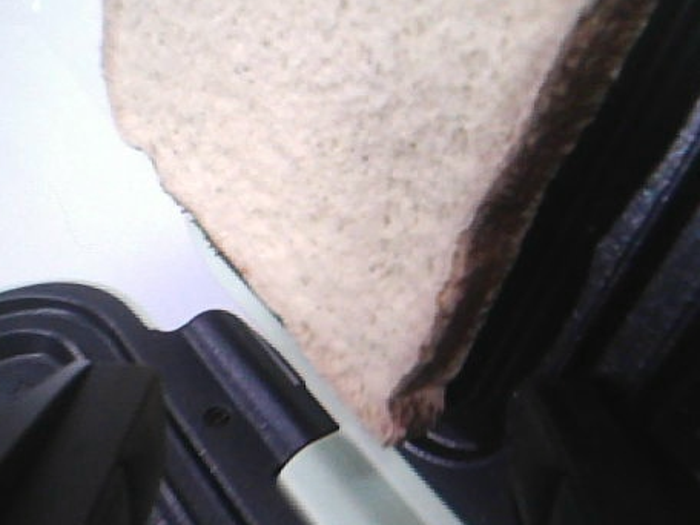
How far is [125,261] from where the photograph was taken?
0.40 m

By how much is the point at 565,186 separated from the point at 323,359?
0.207 ft

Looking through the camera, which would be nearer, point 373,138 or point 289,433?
point 373,138

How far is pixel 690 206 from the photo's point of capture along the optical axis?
0.385ft

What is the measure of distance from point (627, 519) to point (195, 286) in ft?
0.93

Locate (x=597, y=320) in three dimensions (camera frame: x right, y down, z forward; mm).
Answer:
(43, 10, 133)

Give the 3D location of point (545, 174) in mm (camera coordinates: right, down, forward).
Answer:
(33, -15, 125)

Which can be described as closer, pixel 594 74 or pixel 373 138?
pixel 594 74

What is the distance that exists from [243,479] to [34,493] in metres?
0.09

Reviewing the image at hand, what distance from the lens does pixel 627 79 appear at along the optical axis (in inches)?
4.72

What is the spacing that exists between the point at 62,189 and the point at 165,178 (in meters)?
0.27

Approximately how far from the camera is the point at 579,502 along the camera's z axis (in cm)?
8.6

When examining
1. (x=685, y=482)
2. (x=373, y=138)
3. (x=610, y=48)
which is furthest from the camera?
(x=373, y=138)

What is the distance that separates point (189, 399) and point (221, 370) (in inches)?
0.48

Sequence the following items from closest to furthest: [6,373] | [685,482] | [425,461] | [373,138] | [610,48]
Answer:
[685,482]
[610,48]
[373,138]
[425,461]
[6,373]

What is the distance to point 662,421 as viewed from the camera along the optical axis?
129 mm

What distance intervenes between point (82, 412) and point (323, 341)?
68 mm

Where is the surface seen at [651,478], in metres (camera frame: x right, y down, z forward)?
(0.035, 0.025, 0.089)

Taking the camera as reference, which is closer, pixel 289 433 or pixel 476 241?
pixel 476 241

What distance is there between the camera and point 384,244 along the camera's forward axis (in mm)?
142

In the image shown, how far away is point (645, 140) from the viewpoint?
4.74 inches

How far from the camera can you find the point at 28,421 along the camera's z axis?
0.09 meters

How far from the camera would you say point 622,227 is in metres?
0.13
